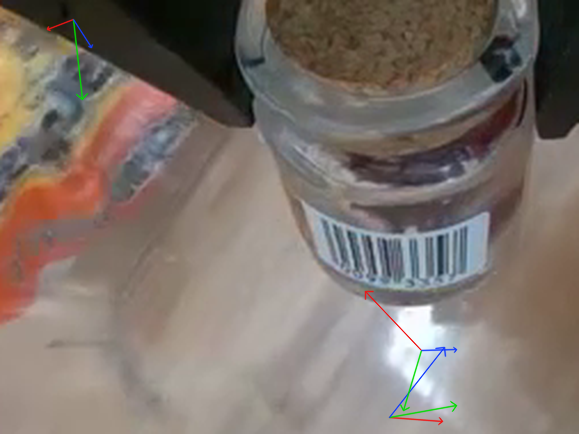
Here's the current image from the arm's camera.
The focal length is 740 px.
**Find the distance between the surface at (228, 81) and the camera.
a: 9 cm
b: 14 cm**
a

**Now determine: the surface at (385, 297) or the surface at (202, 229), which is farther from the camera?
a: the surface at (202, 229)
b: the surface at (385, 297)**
a

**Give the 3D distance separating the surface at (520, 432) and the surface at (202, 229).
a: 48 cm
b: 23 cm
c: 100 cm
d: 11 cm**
d

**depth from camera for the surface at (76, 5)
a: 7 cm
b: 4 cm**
a

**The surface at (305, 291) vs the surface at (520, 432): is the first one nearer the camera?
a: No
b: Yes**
a

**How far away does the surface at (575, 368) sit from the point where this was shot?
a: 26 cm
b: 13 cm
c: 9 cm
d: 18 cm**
d

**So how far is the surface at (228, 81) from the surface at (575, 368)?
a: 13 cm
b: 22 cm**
a

